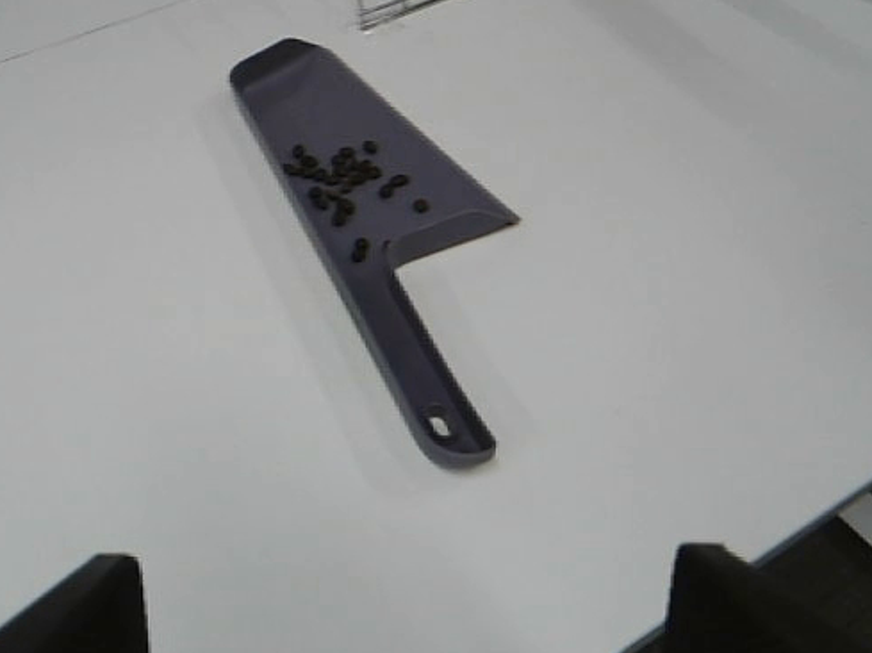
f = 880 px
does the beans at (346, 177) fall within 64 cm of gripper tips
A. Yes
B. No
A
